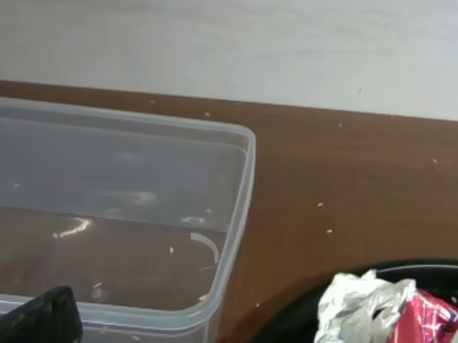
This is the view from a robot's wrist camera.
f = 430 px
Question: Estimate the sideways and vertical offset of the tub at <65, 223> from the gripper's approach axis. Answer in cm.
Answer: You'd move 19.2 centimetres left and 14.0 centimetres down.

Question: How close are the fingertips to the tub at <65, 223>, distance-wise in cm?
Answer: roughly 33.2 centimetres

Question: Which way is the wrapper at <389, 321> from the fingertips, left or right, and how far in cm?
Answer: Should be 6.4 centimetres right.

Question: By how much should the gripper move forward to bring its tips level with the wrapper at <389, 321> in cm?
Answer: 13.1 centimetres from the fingertips.

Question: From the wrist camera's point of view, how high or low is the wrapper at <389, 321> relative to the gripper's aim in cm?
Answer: Estimate: 14.5 centimetres down.

